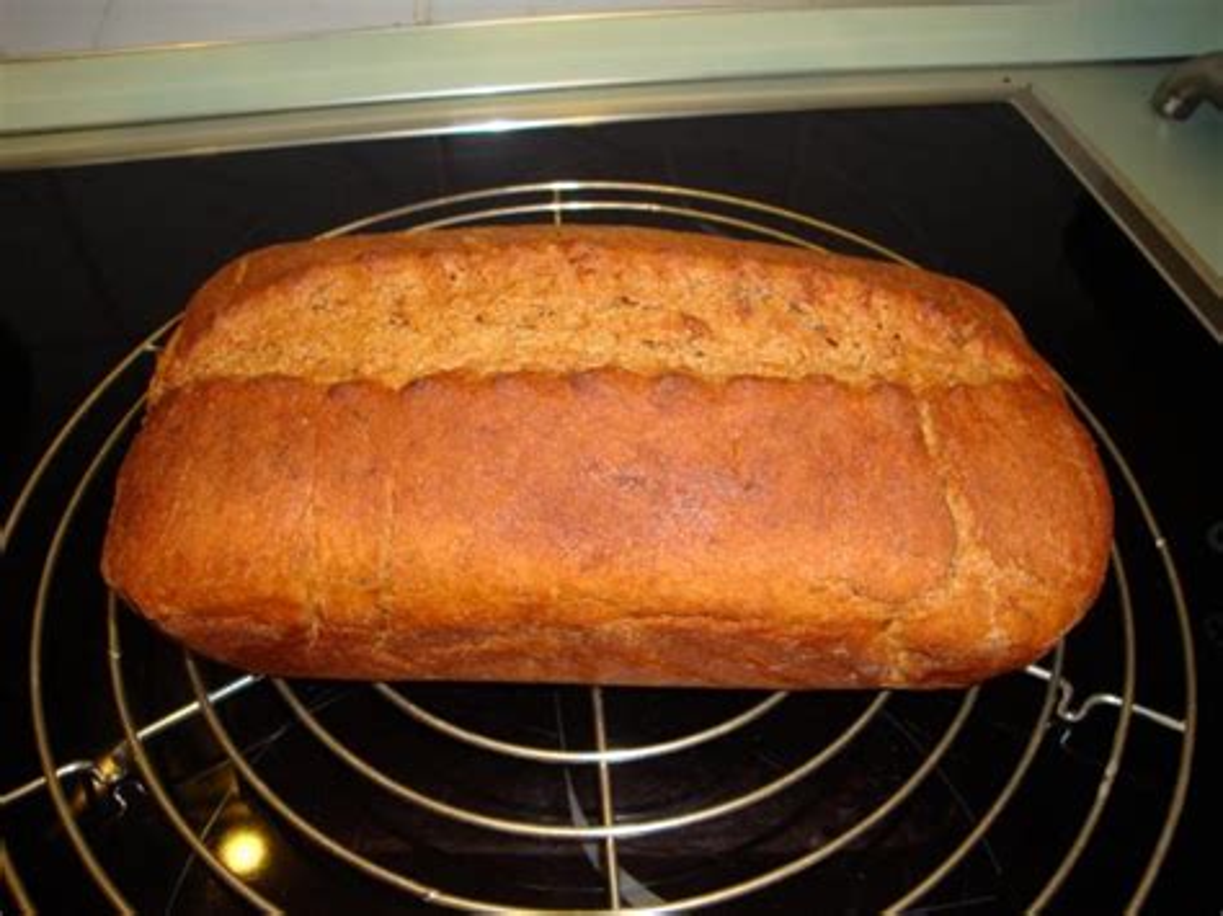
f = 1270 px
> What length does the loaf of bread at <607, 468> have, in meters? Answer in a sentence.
The physical length of the loaf of bread at <607, 468> comes to roughly 0.280 meters.
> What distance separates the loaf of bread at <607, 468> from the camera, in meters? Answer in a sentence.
Measured from the camera, the loaf of bread at <607, 468> is 0.360 meters away.
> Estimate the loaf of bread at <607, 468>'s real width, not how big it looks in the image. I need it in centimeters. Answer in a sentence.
The estimated width of the loaf of bread at <607, 468> is 13.0 centimeters.
